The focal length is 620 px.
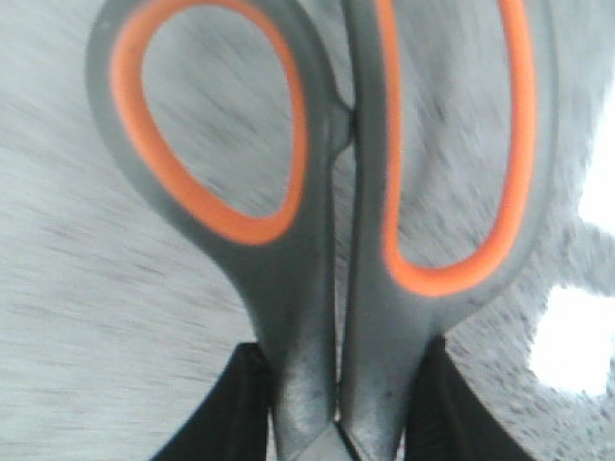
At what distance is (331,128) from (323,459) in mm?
63

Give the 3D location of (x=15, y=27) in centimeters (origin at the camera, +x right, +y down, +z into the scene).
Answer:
(-9.9, -7.0, 22.1)

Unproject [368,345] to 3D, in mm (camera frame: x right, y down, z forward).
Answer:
(10, 19, 104)

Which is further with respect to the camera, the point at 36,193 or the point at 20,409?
the point at 20,409

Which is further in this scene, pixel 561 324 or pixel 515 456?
pixel 561 324

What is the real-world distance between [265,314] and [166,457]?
0.033m

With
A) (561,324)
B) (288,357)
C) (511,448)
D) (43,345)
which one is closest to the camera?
(511,448)

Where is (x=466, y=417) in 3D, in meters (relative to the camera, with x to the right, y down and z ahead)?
(0.022, 0.026, 0.088)

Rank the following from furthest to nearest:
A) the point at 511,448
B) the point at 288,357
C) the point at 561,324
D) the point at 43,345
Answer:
the point at 43,345
the point at 561,324
the point at 288,357
the point at 511,448

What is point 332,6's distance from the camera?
0.191 m

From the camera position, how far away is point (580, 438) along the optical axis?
7.75 inches

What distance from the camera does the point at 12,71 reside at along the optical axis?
8.84 inches

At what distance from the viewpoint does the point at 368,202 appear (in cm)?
9.8

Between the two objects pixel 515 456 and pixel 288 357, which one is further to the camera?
pixel 288 357

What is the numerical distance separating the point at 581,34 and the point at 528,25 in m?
0.097

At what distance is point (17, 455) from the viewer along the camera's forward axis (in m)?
0.260

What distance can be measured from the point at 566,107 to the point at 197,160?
0.388 feet

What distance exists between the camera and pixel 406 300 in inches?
3.98

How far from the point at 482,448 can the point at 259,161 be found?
14.2 cm

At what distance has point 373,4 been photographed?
0.301 ft

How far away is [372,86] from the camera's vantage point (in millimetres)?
96

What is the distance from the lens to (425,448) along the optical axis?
9.5cm
